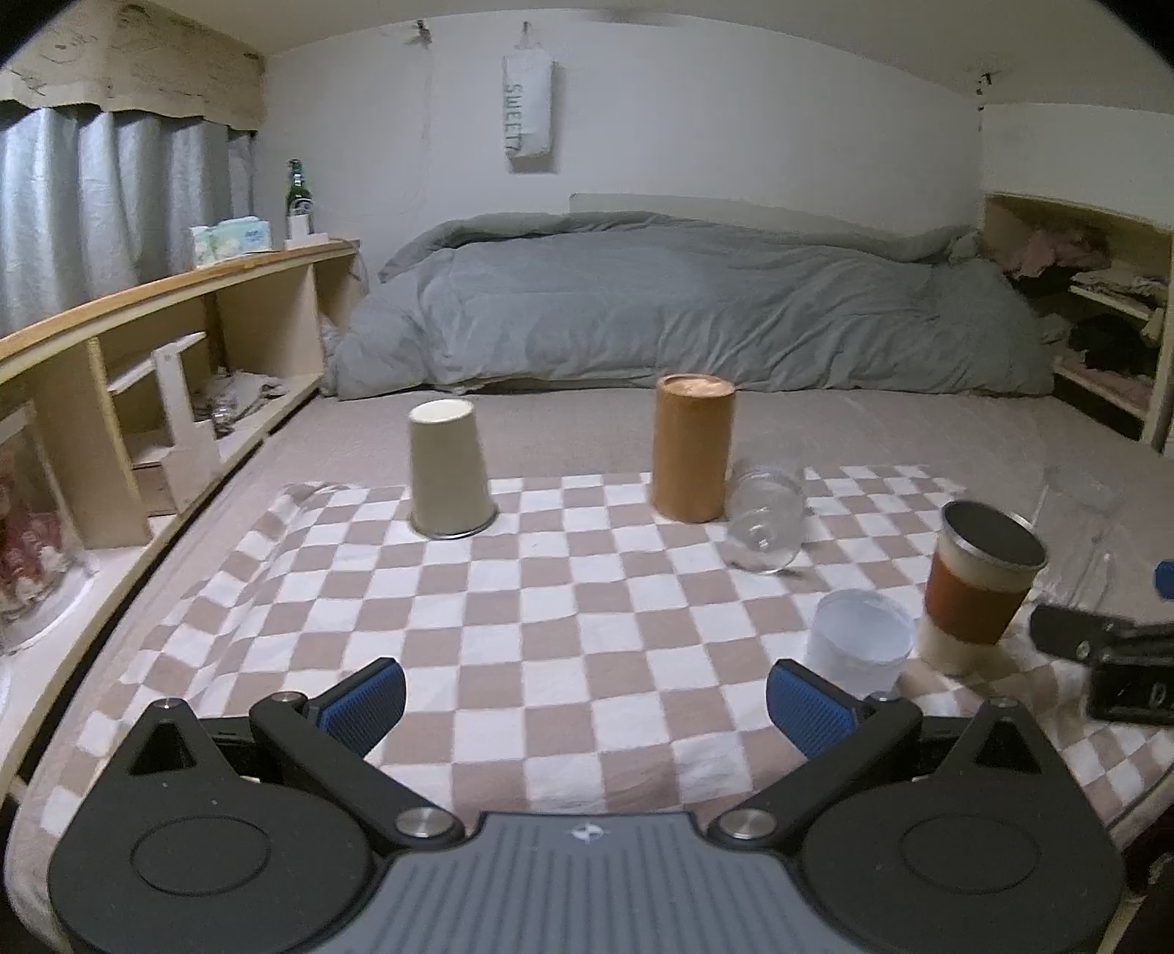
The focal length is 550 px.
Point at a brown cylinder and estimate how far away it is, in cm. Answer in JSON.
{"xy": [695, 405], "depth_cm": 43.9}
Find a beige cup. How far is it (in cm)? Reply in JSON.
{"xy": [450, 485], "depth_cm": 46.2}
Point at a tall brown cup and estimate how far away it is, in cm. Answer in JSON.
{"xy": [988, 558], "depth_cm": 25.9}
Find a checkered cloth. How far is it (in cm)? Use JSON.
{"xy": [585, 654], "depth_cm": 35.3}
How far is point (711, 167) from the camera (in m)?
1.22
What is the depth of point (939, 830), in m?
0.05
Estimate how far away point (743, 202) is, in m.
1.26
